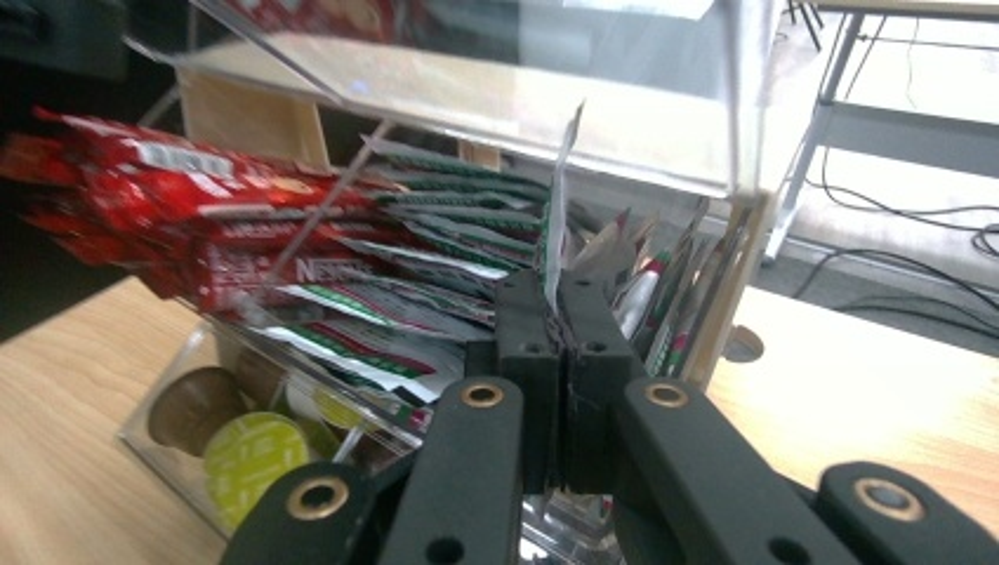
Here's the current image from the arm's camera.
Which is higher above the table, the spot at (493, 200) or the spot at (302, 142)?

The spot at (493, 200)

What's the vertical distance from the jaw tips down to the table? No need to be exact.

Approx. 24 cm

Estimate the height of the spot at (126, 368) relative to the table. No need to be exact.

Approx. 0 cm

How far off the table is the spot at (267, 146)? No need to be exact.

Approx. 20 cm

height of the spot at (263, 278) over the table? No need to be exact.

Approx. 21 cm

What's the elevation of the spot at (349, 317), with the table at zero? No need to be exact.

Approx. 20 cm

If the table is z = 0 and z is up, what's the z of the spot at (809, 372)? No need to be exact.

Approx. 0 cm

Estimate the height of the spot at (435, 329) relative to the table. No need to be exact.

Approx. 20 cm

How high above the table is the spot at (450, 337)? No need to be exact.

Approx. 20 cm

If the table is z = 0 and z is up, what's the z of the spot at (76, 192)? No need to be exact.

Approx. 22 cm

